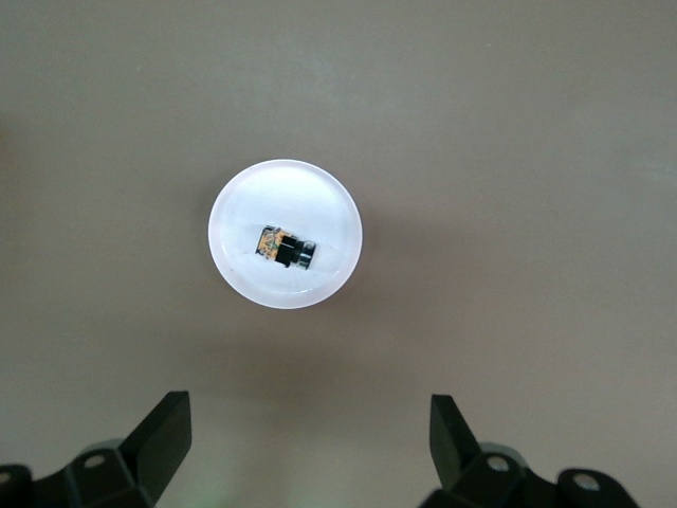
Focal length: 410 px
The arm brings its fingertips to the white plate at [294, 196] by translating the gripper 4 centimeters left, 9 centimeters up and 34 centimeters forward.
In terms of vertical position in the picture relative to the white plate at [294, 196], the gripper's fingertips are further down.
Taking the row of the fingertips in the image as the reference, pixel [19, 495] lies below it.
